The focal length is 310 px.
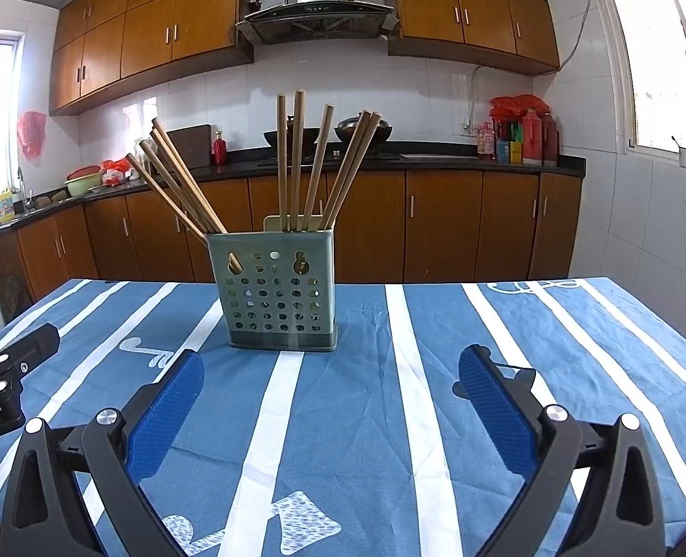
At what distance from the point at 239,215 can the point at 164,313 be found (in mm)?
1099

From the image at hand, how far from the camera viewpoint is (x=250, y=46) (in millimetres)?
1443

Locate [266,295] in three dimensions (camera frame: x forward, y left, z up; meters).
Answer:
(0.318, 0.081, -0.019)

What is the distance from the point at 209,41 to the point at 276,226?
5.344ft

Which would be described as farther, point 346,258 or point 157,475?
point 346,258

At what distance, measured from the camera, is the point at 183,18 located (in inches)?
43.28

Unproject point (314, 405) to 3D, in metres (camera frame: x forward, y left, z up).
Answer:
(0.267, 0.026, -0.118)

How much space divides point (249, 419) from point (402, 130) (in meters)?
1.931

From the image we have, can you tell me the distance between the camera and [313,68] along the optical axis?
1.606m

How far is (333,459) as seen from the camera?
0.696 feet

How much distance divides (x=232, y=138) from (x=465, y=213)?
1.497 metres

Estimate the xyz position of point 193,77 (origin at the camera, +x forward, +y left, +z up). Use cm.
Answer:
(156.9, 101.0, 135.2)

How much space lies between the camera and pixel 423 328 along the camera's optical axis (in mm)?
381

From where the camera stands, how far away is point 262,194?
1.384m

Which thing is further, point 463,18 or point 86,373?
point 463,18

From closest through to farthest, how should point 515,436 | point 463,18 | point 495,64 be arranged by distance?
1. point 515,436
2. point 463,18
3. point 495,64

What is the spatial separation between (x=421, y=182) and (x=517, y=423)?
144.6cm

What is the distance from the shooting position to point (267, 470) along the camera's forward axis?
7.85 inches

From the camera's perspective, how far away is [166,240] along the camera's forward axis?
4.764 feet

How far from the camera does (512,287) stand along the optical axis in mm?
473

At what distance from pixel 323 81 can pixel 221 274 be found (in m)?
1.817

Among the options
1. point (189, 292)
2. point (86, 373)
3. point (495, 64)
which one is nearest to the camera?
point (86, 373)

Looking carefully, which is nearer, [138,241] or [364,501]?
[364,501]
